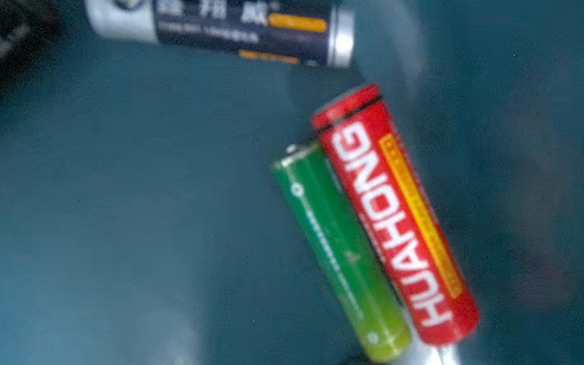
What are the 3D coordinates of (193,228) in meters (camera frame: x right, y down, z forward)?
(-0.018, 0.009, 0.086)

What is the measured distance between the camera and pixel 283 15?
7.1 centimetres

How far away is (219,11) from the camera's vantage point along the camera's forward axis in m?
0.072

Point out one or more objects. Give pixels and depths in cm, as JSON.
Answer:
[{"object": "silver-and-navy battery", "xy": [216, 17], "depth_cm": 7.2}, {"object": "red battery", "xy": [395, 217], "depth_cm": 7.1}, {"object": "green battery", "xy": [340, 250], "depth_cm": 7.7}]

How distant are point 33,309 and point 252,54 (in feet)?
0.201

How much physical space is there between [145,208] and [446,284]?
0.058 m

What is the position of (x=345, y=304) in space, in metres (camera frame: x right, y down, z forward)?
(0.011, 0.022, 0.079)

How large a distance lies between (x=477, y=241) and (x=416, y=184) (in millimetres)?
18

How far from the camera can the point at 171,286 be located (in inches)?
3.43

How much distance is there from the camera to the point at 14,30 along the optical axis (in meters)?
0.076

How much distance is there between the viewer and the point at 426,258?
71 mm

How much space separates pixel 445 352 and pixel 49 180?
0.272ft

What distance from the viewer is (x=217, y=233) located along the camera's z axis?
85 millimetres

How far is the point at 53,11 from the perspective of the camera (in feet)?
0.261

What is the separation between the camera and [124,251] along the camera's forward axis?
8.7cm
